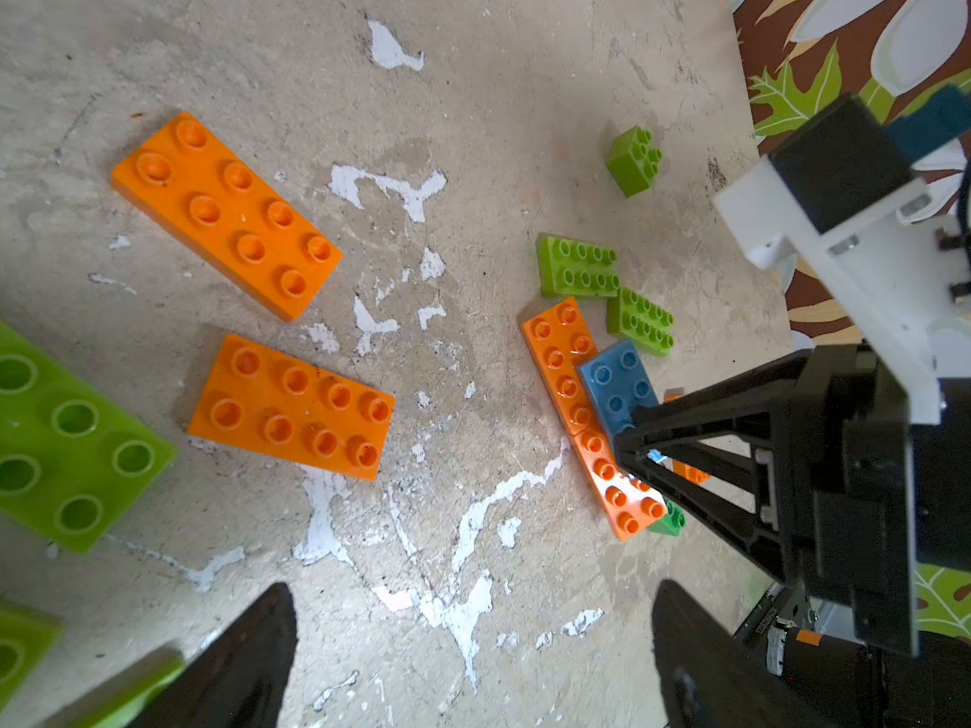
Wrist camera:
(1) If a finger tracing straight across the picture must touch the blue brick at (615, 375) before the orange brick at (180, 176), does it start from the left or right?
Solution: right
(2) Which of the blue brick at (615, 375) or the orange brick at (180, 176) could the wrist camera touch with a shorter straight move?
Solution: the orange brick
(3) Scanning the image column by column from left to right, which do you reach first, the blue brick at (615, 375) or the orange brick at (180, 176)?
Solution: the orange brick
